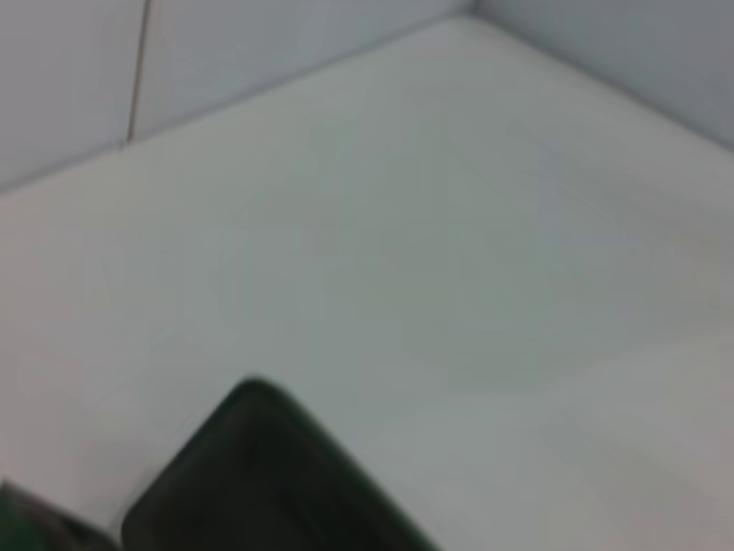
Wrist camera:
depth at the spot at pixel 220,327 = 0.340 m
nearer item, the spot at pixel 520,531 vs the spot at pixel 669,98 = the spot at pixel 520,531
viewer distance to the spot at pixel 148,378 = 0.310 m
